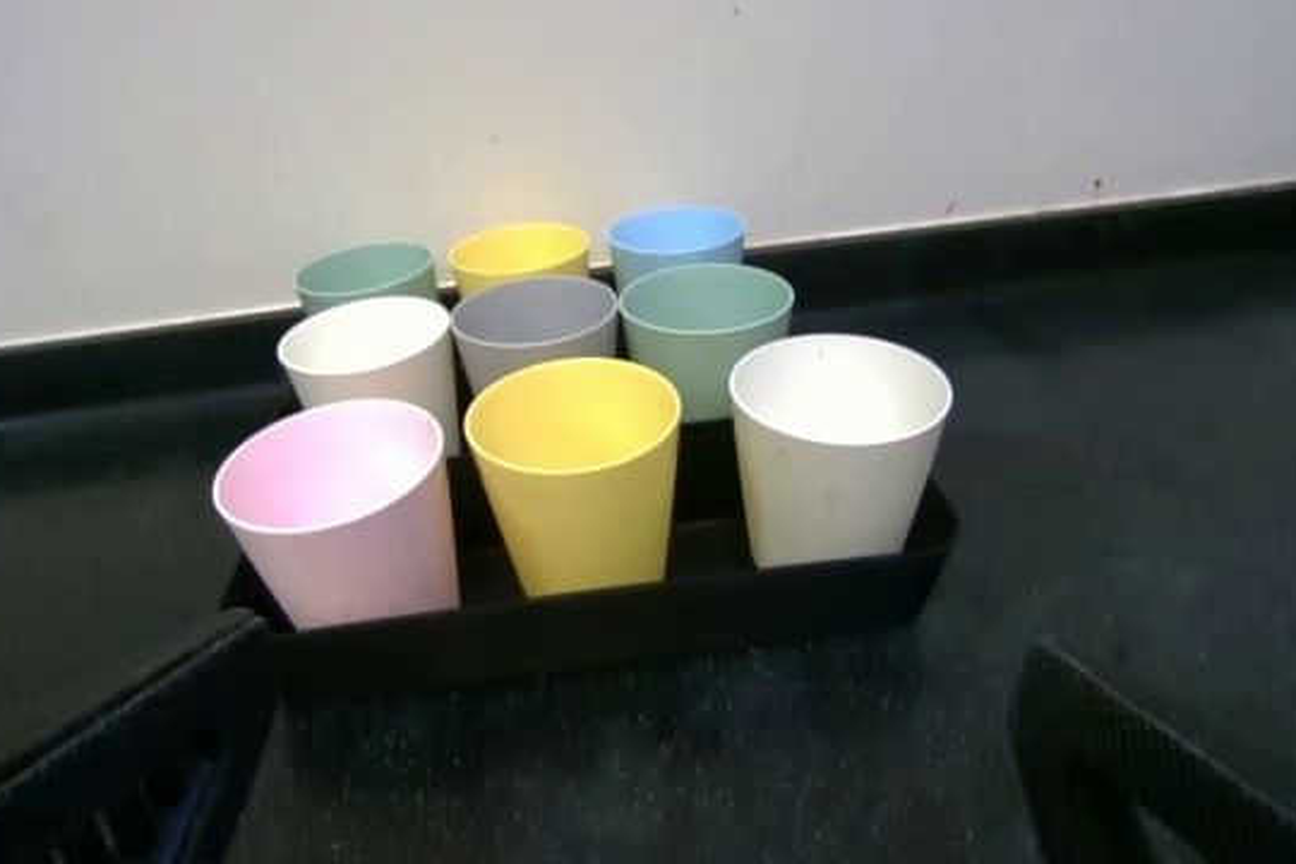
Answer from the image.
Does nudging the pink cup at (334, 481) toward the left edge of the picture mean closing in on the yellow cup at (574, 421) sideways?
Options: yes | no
no
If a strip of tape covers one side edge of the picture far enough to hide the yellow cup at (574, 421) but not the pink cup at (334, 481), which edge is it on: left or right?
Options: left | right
right
